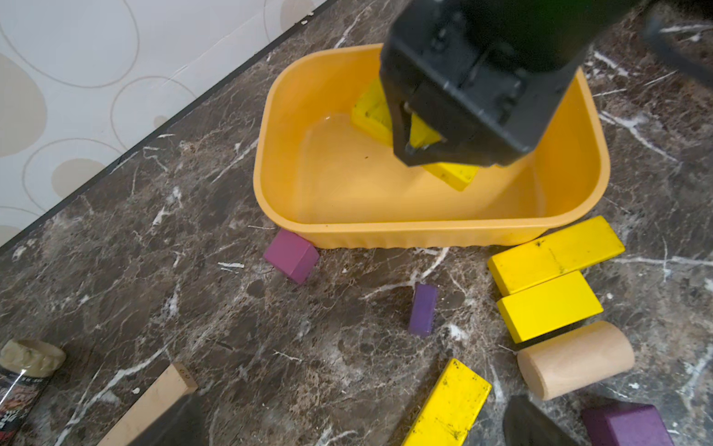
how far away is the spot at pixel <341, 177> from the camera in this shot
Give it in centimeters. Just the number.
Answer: 29.8
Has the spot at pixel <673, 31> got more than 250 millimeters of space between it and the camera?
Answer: Yes
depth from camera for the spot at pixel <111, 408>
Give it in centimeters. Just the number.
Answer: 24.5
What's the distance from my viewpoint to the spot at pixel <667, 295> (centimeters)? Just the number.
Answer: 22.5
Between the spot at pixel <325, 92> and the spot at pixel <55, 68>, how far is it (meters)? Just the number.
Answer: 0.266
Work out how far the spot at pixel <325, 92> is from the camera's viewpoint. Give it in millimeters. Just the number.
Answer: 304
